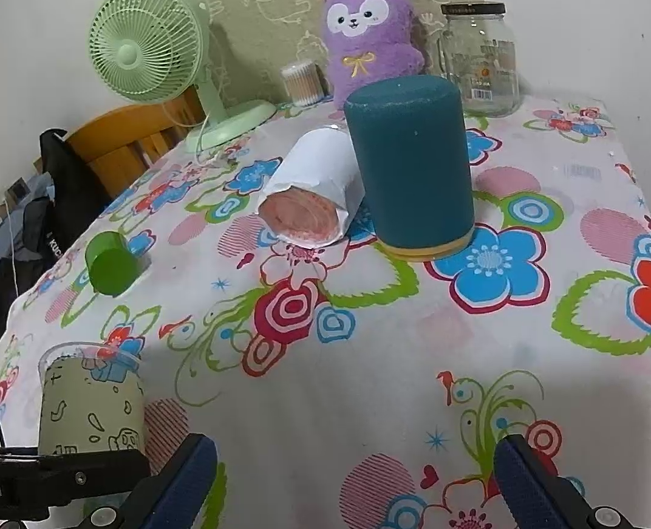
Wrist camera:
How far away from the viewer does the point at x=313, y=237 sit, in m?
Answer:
About 0.273 m.
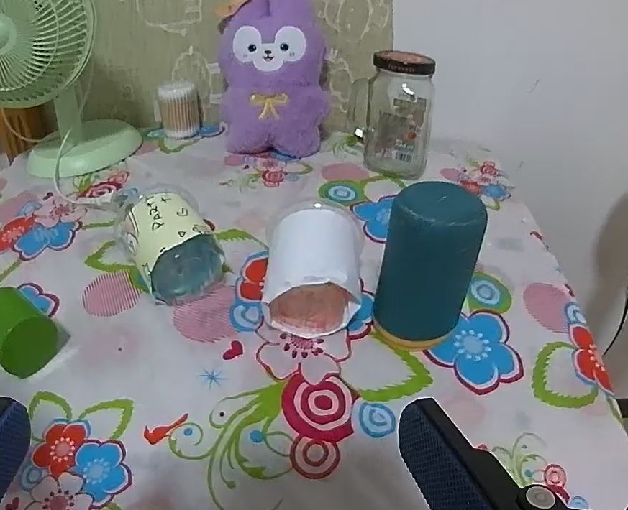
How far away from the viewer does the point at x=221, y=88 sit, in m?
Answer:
About 0.608 m.
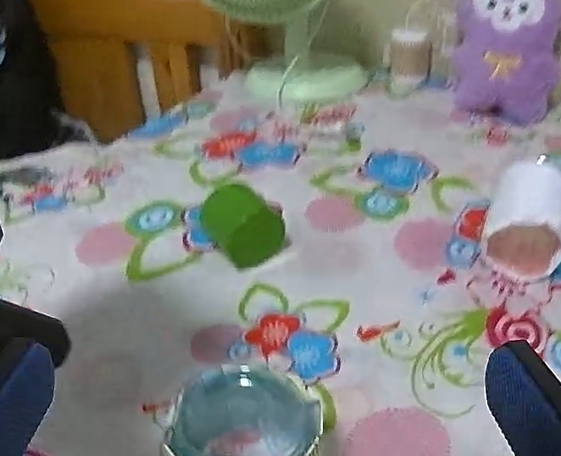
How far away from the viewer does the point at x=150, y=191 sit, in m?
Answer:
About 0.494 m.
